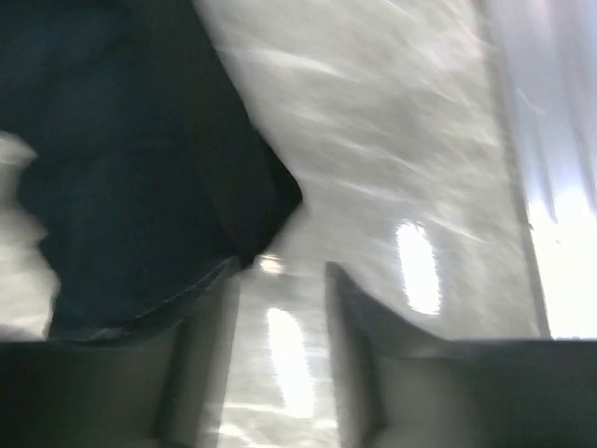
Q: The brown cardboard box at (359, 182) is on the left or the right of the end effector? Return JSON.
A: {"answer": null}
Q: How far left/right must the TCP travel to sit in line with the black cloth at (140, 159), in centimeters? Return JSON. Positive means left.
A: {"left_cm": 11.2}
